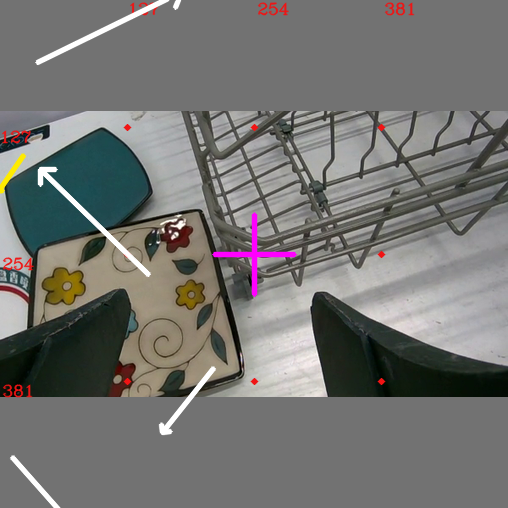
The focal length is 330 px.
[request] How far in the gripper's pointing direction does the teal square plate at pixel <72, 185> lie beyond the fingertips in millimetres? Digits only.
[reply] 287
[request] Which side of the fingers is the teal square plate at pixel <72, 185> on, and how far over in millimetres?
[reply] left: 216
